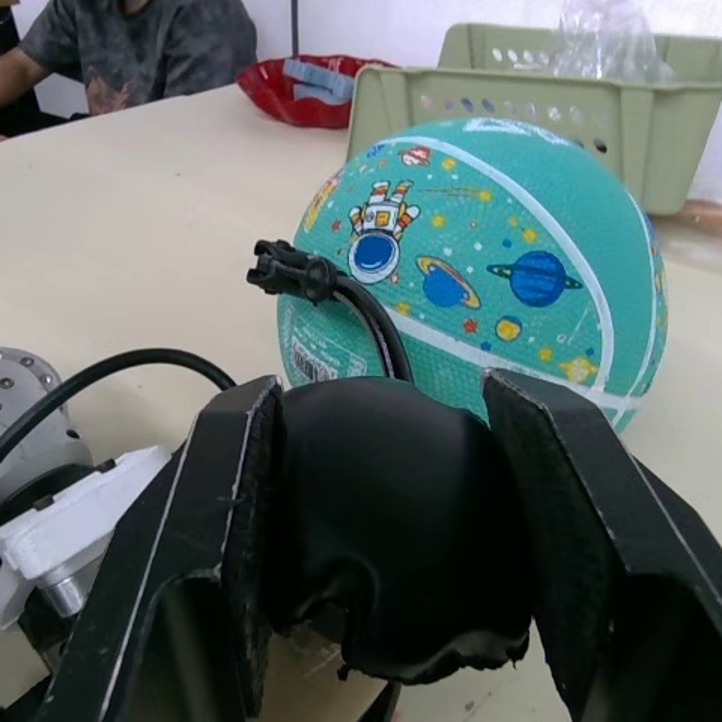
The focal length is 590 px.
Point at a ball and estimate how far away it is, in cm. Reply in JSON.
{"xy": [507, 254], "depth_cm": 20.7}
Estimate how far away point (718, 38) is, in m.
0.59
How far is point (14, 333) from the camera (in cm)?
40.8
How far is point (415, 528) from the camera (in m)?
0.07
